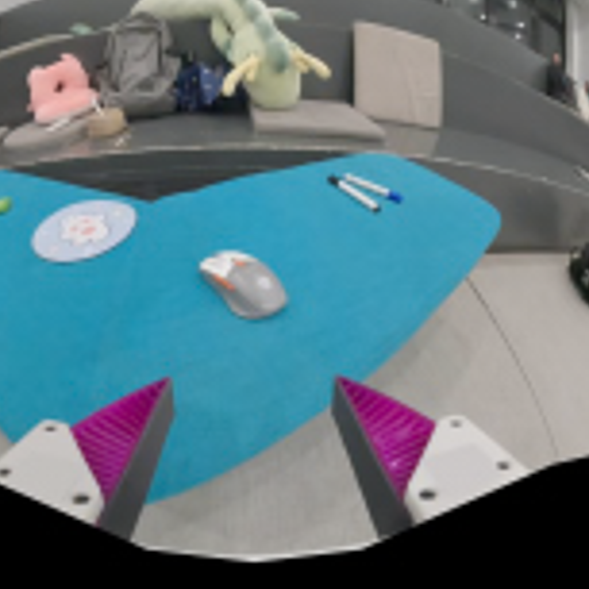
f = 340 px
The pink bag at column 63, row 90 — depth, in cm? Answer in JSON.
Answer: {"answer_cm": 96.4}
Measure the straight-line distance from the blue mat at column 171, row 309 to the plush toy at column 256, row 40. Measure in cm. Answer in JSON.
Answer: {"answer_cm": 103.1}
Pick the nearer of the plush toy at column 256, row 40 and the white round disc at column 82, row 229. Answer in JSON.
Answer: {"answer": "white round disc"}
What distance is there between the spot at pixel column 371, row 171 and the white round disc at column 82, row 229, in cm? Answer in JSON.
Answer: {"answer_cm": 68.3}
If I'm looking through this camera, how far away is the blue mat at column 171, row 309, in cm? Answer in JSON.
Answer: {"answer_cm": 38.9}
